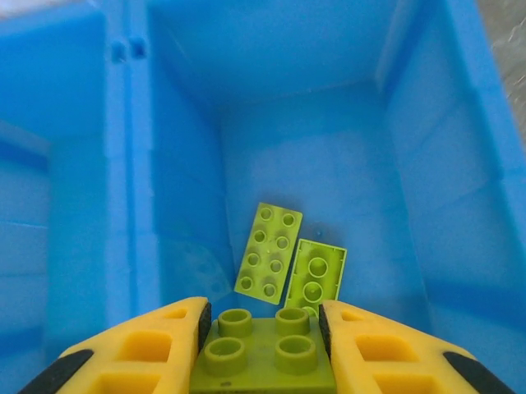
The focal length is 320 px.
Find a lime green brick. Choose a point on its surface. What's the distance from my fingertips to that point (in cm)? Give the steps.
Where the fingertips would meet: at (267, 315), depth ≈ 9.3 cm
Lime green brick: at (273, 356), depth ≈ 6.9 cm
Forward = object depth - fingertip depth = 6.9 - 9.3 = -2.4 cm
Right of the fingertips ≈ 0.1 cm
Down from the fingertips ≈ 0.0 cm
Distance = sqrt(forward^2 + right^2 + down^2) = sqrt((-2.4)^2 + 0.1^2 + 0.0^2) = 2.4 cm
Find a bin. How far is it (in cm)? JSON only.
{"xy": [159, 116], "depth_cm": 14.8}
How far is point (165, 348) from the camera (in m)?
0.069
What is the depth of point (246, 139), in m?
0.248
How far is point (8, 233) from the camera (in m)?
0.226
